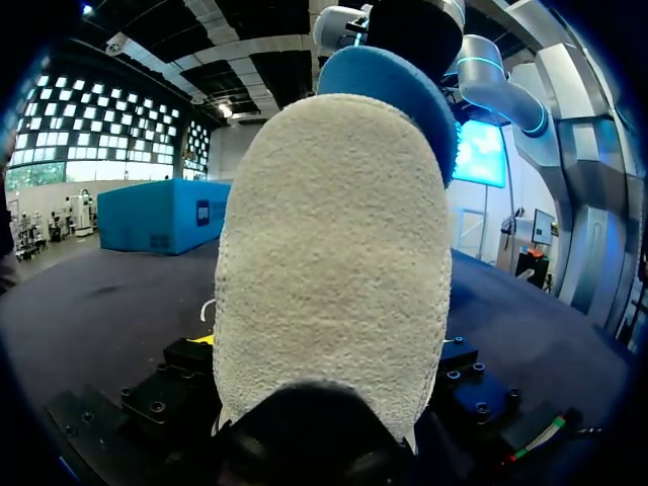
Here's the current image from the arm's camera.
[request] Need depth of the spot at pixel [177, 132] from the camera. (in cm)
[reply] 427.4 cm
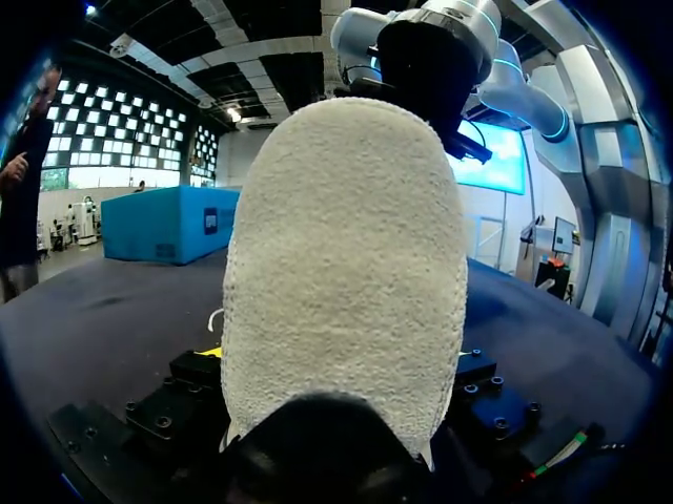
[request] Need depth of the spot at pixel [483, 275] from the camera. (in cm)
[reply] 36.0 cm
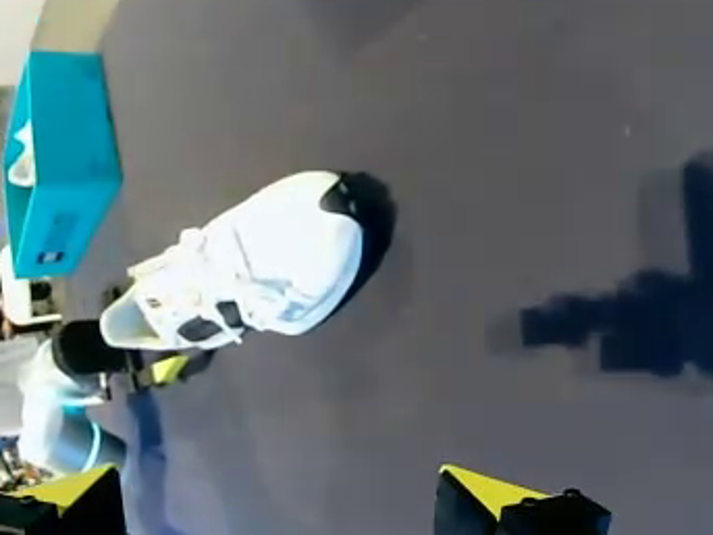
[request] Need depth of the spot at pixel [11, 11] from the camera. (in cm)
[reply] 365.9 cm
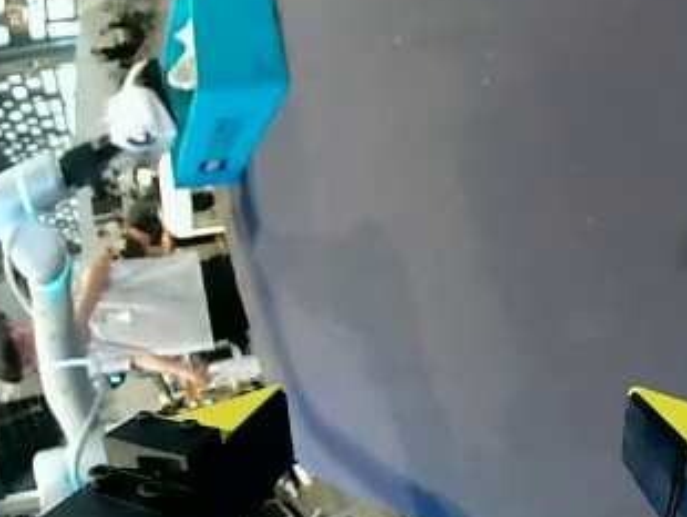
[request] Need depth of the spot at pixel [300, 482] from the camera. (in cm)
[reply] 432.3 cm
